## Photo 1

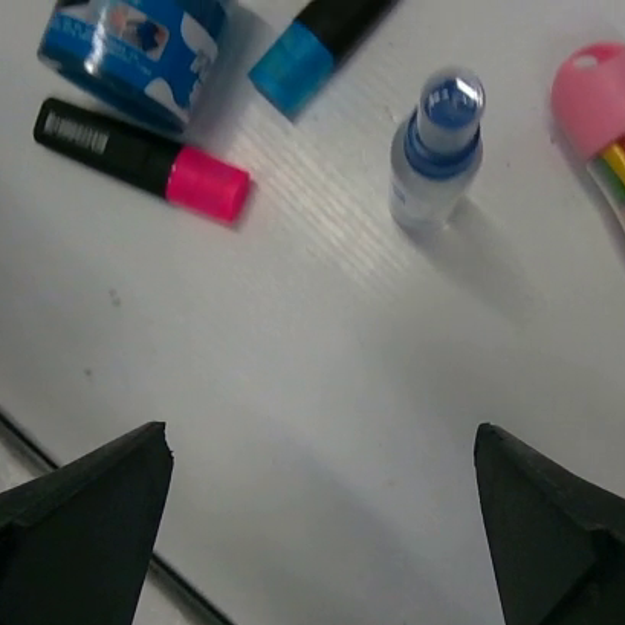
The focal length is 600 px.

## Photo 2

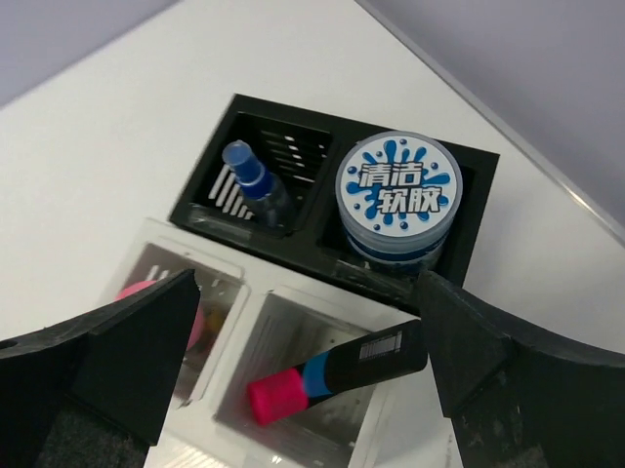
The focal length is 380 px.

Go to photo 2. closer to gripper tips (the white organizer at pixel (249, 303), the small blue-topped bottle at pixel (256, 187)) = The white organizer
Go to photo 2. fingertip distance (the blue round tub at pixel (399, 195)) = 7 cm
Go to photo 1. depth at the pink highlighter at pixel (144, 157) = 27 cm
